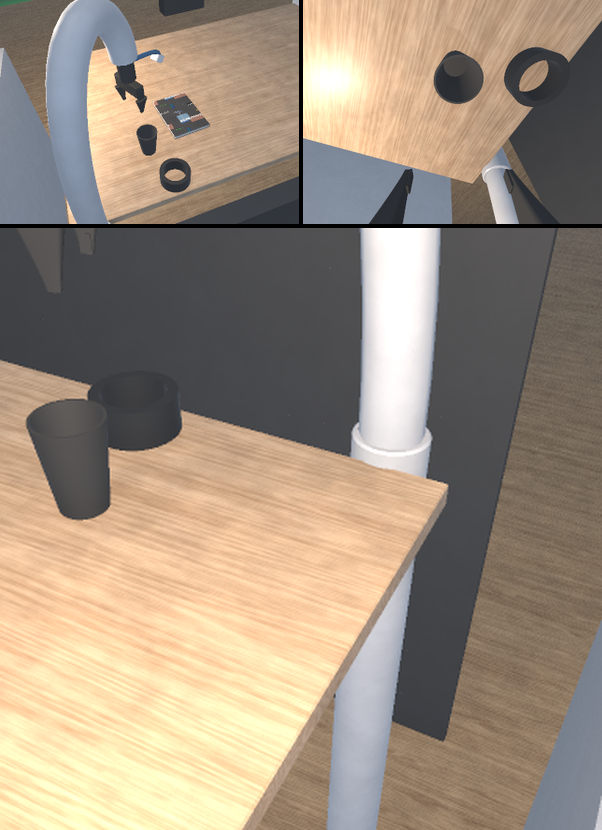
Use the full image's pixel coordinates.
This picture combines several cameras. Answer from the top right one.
How far is the point at 543,102 from where the picture was taken?
=> Around 33.1 cm
What distance is there between the cup at 458,78 and the point at 543,102?
=> Around 17.4 cm
What's the distance from my viewpoint to the cup at 458,78?
=> Around 33.6 cm
I'd like to know how much farther the point at 366,115 is than the point at 405,60 from where the camera is.
=> Around 5.4 cm
